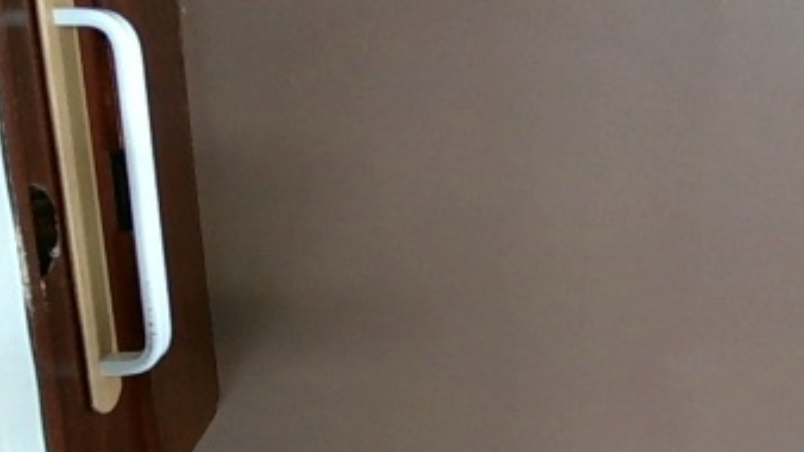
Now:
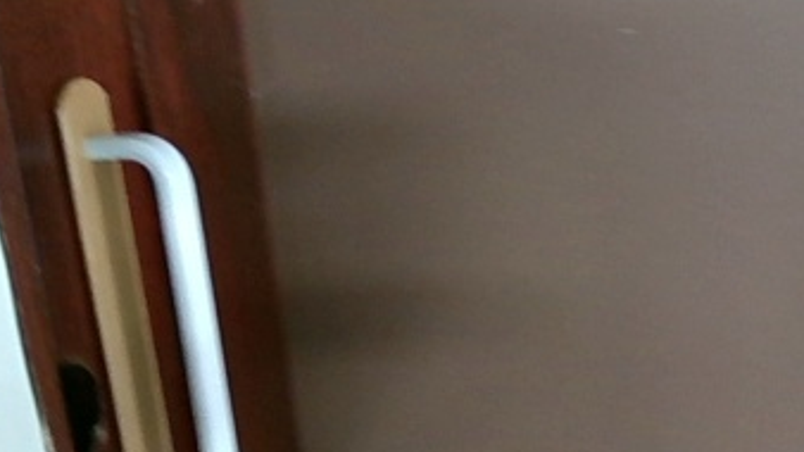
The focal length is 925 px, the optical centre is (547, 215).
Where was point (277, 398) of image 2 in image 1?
[192, 274]
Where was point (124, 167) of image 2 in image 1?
[82, 35]
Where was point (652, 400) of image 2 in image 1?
[517, 287]
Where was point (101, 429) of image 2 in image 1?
[57, 248]
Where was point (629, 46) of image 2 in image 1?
out of view
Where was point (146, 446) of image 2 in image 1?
[90, 272]
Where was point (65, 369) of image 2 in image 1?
[33, 192]
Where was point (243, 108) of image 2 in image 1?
[173, 17]
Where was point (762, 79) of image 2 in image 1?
[612, 16]
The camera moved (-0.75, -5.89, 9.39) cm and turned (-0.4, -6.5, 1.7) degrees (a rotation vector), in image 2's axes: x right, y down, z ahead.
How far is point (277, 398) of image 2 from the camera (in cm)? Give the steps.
In image 1: (192, 274)
Lens distortion: small
Without the rotation = (192, 274) rotated by (0.4, 6.5, -1.7) degrees = (310, 274)
Shift in y = 274 − 398 = -124 px
Pixels from centre = 274 − 215 = 59 px
Depth = (focal length × move down − pixels from centre × move ahead) ÷ shift = (925 × (-5.89) − 59 × 9.39) ÷ (-124) = (-5448.25 − 554.01) ÷ (-124) = -6002.26 ÷ (-124) = 48.4 cm
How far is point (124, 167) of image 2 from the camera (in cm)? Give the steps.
In image 1: (82, 35)
Lens distortion: small
Without the rotation = (82, 35) rotated by (0.4, 6.5, -1.7) degrees = (201, 49)
Shift in y = 49 − 167 = -118 px
Pixels from centre = 49 − 215 = -166 px
Depth = (focal length × move down − pixels from centre × move ahead) ÷ shift = (925 × (-5.89) − (-166) × 9.39) ÷ (-118) = (-5448.25 − (-1558.74)) ÷ (-118) = -3889.51 ÷ (-118) = 33.0 cm
